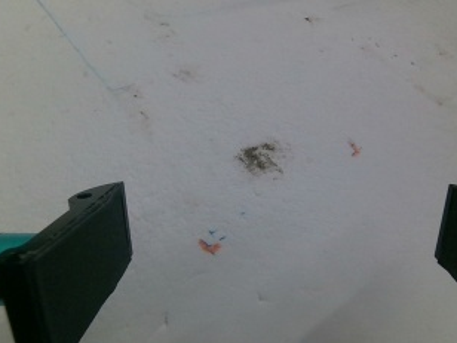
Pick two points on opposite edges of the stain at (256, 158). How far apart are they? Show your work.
True size ≈ 1.8 cm
Opposite edges: (239, 160), (275, 157)
Apparent size = √((275 − 239)² + (160 − 157)²) = 36 px
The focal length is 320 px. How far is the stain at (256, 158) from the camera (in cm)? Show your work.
Depth = focal length × true size / apparent size = 320 × 1.8 / 36 = 16.0 cm
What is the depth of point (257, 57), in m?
0.215
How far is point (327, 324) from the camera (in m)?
0.119
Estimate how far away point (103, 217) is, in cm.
7.8
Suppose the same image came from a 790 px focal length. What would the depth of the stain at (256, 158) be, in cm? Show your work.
Depth = focal length × true size / apparent size = 790 × 1.8 / 36 = 39.5 cm
